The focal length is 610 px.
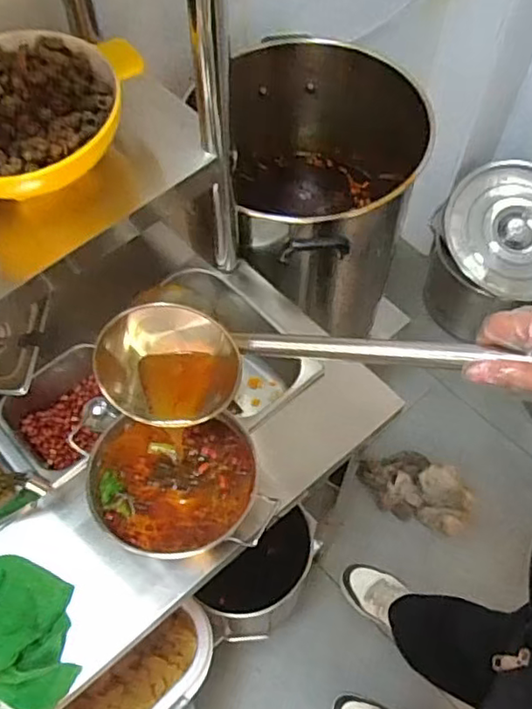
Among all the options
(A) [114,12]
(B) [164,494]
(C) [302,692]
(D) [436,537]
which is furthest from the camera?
(D) [436,537]

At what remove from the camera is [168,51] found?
92.5 centimetres

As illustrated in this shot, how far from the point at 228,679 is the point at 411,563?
0.489 metres

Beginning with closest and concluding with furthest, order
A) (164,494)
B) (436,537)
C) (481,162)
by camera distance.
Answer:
(164,494) → (436,537) → (481,162)

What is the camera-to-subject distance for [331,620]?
1302 mm

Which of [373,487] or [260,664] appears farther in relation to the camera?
[373,487]

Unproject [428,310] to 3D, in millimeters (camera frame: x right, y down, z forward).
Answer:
(418, -102, 1645)

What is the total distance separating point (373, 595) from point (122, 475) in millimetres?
847

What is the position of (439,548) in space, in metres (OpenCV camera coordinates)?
(0.401, 0.454, 1.383)

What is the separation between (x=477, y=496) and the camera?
1.442m

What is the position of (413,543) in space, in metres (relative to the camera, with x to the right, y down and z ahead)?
(0.345, 0.447, 1.399)

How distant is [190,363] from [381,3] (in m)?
0.986

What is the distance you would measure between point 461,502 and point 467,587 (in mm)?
205

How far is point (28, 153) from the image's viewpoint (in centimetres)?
61.7

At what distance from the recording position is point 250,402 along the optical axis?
88.4cm

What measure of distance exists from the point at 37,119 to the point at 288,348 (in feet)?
1.189

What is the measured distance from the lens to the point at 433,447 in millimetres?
1507

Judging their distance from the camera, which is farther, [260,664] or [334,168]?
[260,664]

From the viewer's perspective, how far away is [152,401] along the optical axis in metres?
0.646

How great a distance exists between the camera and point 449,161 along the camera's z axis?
5.188 ft

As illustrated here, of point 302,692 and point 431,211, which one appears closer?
point 302,692

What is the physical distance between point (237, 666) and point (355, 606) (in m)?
0.296

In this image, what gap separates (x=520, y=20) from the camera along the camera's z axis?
1370 millimetres
